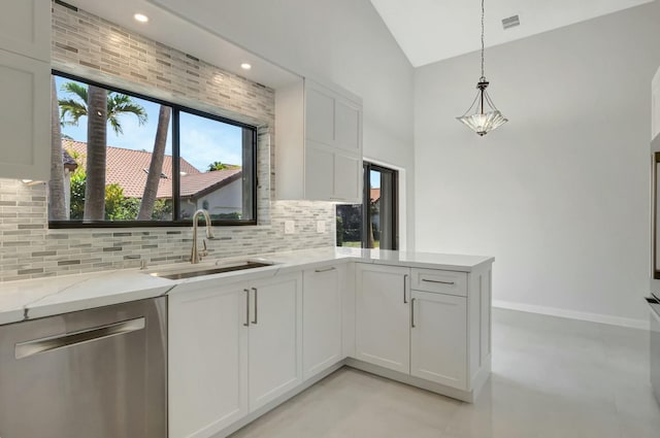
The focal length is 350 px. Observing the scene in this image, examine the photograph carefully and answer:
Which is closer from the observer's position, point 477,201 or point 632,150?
point 632,150

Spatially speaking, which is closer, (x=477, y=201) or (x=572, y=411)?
(x=572, y=411)

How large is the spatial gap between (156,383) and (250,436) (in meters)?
0.72

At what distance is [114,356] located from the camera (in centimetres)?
149

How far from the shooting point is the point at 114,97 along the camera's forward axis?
89.0 inches

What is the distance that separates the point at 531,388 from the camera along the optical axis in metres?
2.62

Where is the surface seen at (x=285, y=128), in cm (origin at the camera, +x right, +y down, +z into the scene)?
(-40, -80, 312)

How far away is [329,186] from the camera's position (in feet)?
10.7

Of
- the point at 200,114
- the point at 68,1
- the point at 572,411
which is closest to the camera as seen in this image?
the point at 68,1

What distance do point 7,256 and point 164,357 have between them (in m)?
0.92

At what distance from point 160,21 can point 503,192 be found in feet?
14.6

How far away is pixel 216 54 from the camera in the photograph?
2541 mm

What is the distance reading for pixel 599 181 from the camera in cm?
420

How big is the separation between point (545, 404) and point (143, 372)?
2491mm

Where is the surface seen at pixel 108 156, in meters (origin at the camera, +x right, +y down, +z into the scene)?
(-1.39, -0.39, 2.21)

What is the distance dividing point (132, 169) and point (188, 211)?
476 mm

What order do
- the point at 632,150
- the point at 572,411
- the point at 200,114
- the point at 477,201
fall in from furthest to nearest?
the point at 477,201 → the point at 632,150 → the point at 200,114 → the point at 572,411

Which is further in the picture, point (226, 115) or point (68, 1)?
point (226, 115)

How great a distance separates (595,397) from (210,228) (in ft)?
9.61

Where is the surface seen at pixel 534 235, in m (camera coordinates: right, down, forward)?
(2.68, 0.22, 4.62)

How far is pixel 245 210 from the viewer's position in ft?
10.3

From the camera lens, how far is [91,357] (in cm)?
142

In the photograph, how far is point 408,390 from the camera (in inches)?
102
